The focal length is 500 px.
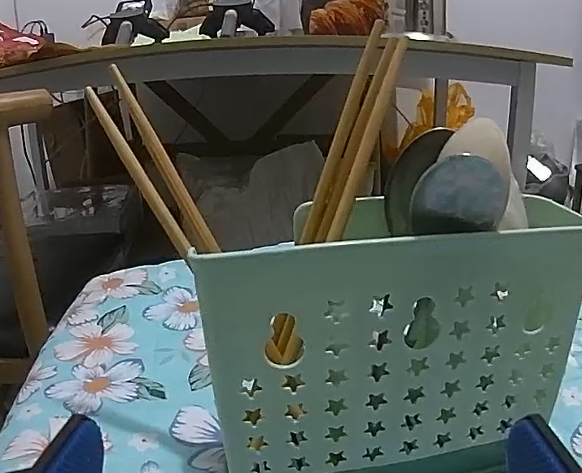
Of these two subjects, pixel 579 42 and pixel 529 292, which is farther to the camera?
pixel 579 42

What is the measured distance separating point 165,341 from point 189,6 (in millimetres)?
1391

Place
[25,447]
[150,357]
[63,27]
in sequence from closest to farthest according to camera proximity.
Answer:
[25,447] → [150,357] → [63,27]

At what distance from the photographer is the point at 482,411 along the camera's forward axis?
226 millimetres

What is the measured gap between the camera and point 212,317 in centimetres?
18.9

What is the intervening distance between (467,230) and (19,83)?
723 mm

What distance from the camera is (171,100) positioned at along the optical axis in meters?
1.61

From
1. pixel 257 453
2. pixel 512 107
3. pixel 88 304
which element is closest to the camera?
pixel 257 453

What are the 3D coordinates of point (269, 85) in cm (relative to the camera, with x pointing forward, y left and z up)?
(160.4, 7.0, 49.8)

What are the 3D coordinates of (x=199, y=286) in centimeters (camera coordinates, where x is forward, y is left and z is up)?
(18.5, 3.4, -1.8)

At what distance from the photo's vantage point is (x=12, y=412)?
0.938 ft

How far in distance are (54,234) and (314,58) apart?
1.743ft

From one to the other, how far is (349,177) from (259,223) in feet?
3.28

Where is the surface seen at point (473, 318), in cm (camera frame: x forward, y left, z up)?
(20.5, -7.9, -3.5)

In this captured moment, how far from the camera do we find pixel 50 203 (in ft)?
3.65

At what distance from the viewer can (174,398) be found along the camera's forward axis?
0.30 m

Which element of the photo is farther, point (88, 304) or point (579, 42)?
point (579, 42)

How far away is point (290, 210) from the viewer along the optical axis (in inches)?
50.59

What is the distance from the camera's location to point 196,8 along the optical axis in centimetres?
145.4

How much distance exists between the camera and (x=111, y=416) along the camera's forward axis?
0.28m

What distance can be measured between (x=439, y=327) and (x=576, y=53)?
2.14 meters

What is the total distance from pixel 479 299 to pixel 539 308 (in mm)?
35
